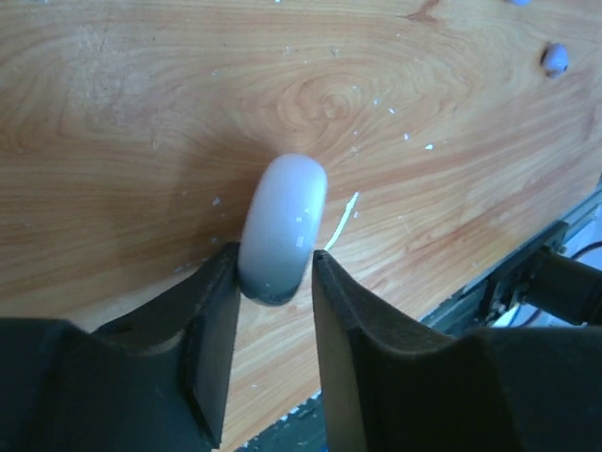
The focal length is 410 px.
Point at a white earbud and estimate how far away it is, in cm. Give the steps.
Location: (554, 59)
Edge pixels: (554, 44), (554, 77)
Apparent size = 77 - 44 = 33 px
Real size ≈ 2.3 cm
Distance = focal length · real size / apparent size = 410 · 2.3 / 33 = 28.6 cm
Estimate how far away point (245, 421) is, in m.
0.20
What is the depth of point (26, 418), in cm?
3.4
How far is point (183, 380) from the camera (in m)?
0.07
